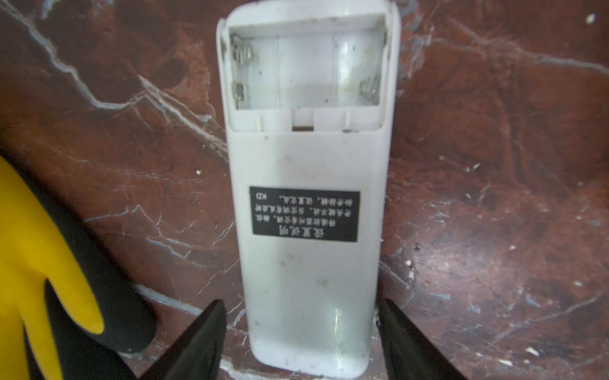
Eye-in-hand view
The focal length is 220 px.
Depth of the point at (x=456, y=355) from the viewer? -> In this image, the depth of the point at (x=456, y=355) is roughly 10.0cm.
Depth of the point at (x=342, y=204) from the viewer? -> In this image, the depth of the point at (x=342, y=204) is roughly 7.1cm.
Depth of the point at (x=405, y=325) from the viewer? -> In this image, the depth of the point at (x=405, y=325) is roughly 7.7cm.
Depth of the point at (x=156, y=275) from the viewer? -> In this image, the depth of the point at (x=156, y=275) is roughly 11.6cm.
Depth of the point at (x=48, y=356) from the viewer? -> In this image, the depth of the point at (x=48, y=356) is roughly 10.2cm.
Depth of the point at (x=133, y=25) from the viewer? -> In this image, the depth of the point at (x=133, y=25) is roughly 8.3cm.
